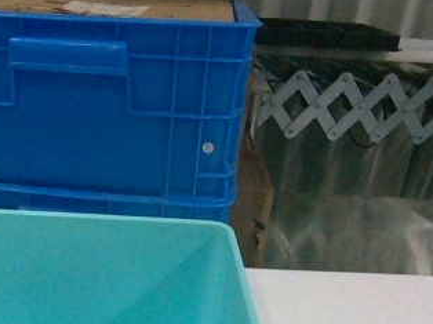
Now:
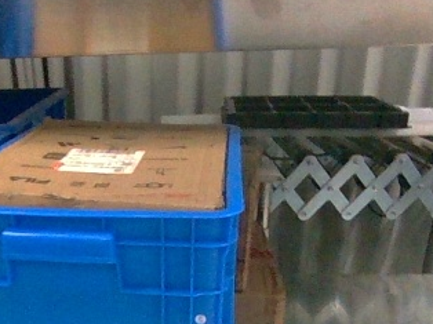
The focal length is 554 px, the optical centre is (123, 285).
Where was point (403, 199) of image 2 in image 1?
[387, 121]
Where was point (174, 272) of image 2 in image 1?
[185, 93]
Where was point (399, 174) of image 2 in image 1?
[386, 95]
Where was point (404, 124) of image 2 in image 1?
[395, 47]
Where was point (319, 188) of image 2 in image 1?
[307, 105]
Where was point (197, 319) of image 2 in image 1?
[205, 147]
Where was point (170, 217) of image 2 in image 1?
[187, 25]
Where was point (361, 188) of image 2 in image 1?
[348, 108]
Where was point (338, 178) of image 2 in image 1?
[326, 96]
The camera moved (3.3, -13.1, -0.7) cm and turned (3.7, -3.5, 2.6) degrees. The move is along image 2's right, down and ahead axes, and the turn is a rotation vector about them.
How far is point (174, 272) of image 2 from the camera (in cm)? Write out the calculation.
Same point in image 1: (185, 93)
Lens distortion: small
Without the rotation = (185, 93) rotated by (-3.7, 3.5, -2.6) degrees = (210, 128)
Shift in y = 128 - 272 = -144 px
Pixels from centre = 128 - 285 = -157 px
Depth = (focal length × move down - pixels from centre × move ahead) / shift = (554 × (-13.1) - (-157) × (-0.7)) / (-144) = (-7257.4 - 109.9) / (-144) = -7367.3 / (-144) = 51.2 cm
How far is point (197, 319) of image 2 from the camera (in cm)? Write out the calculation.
Same point in image 1: (205, 147)
Lens distortion: small
Without the rotation = (205, 147) rotated by (-3.7, 3.5, -2.6) degrees = (233, 179)
Shift in y = 179 - 319 = -140 px
Pixels from centre = 179 - 285 = -106 px
Depth = (focal length × move down - pixels from centre × move ahead) / shift = (554 × (-13.1) - (-106) × (-0.7)) / (-140) = (-7257.4 - 74.2) / (-140) = -7331.6 / (-140) = 52.4 cm
